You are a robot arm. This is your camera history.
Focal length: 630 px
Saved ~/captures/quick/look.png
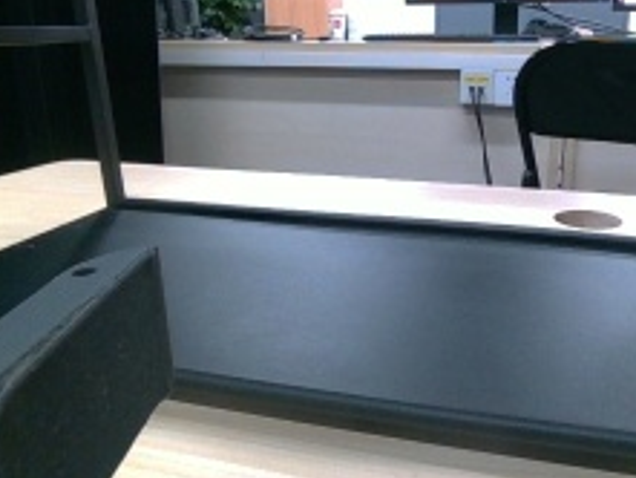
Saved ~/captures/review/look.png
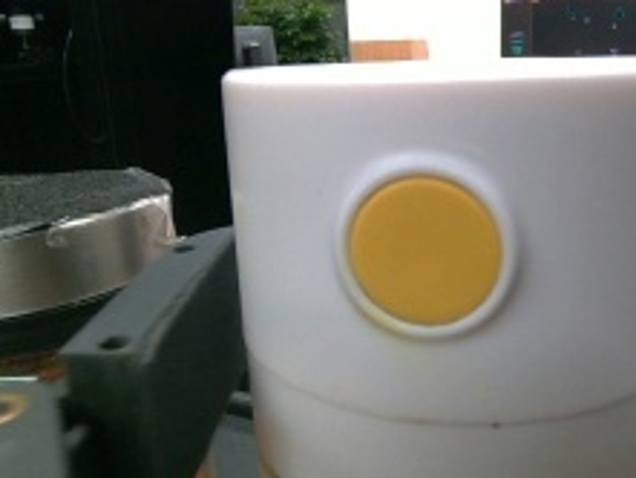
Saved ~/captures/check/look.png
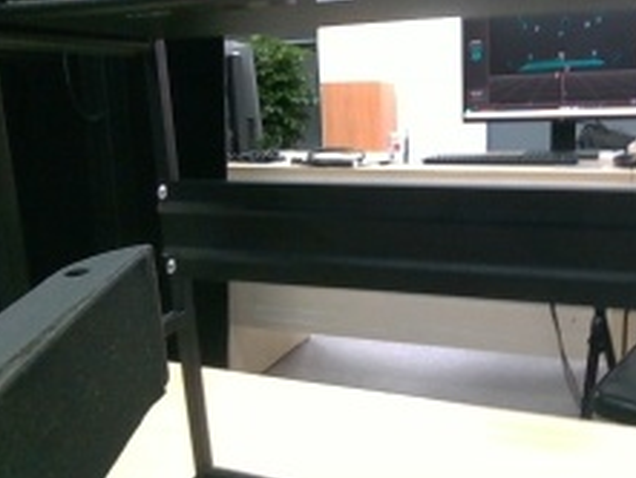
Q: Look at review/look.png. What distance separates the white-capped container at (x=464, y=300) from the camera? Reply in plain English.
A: Its depth is about 6.1 cm.
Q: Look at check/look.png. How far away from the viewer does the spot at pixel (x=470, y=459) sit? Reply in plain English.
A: Estimated at 44.6 cm.
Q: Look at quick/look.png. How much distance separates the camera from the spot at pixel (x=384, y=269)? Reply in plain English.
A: Depth: 32.9 cm.
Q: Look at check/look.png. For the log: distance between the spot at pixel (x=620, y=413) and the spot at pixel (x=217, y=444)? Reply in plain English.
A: Somewhere around 79.4 cm.
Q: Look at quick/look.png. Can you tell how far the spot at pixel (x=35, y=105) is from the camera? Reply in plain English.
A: Depth: 152.6 cm.
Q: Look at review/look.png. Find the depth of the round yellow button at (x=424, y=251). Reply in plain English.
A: Depth: 6.0 cm.
